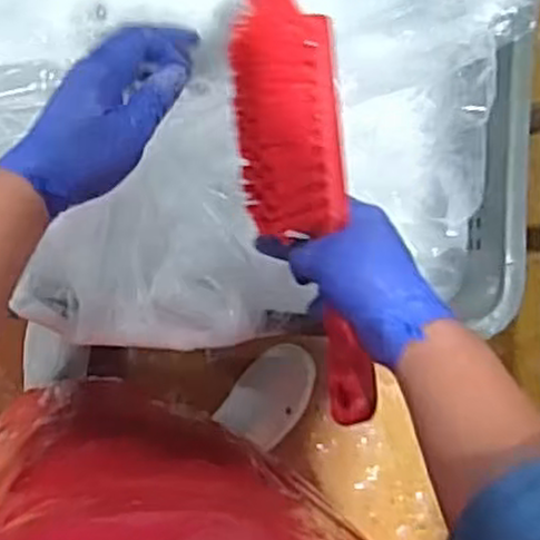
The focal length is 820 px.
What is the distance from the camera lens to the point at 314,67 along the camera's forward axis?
0.523 meters

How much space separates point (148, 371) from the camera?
1368 millimetres

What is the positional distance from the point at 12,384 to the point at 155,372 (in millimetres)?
235

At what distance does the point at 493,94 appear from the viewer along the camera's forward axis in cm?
63.1

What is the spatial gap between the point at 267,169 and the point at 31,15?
1.202 ft

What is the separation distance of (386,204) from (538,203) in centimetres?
52.2

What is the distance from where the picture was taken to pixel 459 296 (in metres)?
0.692

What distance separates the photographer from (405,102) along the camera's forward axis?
65.7 centimetres

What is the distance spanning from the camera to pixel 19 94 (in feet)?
2.028

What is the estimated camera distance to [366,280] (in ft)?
1.681

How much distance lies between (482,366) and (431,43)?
281 mm

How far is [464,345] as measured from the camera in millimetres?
468

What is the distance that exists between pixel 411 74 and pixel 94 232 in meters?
0.274

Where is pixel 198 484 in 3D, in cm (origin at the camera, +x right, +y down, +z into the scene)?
(-4.3, 12.5, 49.2)

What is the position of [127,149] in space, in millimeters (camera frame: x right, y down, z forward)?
(-85, -72, 478)

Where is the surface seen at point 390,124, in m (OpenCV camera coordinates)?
(0.094, -0.118, 0.668)

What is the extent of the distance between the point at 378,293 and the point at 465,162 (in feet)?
0.734

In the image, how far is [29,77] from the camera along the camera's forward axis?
624 millimetres
